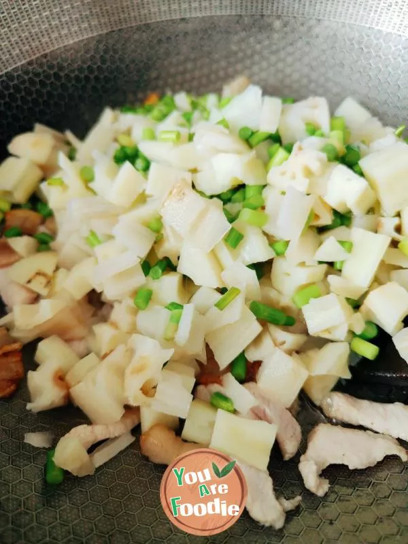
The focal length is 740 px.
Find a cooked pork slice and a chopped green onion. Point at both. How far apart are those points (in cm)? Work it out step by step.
Cooked pork slice: pixel (278, 419), depth ≈ 31.8 cm
Chopped green onion: pixel (270, 314), depth ≈ 32.6 cm
Offset across the image ≈ 4.4 cm
Depth offset = 32.6 - 31.8 = 0.8 cm
Distance = √(offset across the image² + depth offset²) = √(4.4² + 0.8²) = 4.5 cm
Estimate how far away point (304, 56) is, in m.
0.413
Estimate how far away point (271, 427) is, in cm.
31.0
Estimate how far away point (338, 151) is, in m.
0.347
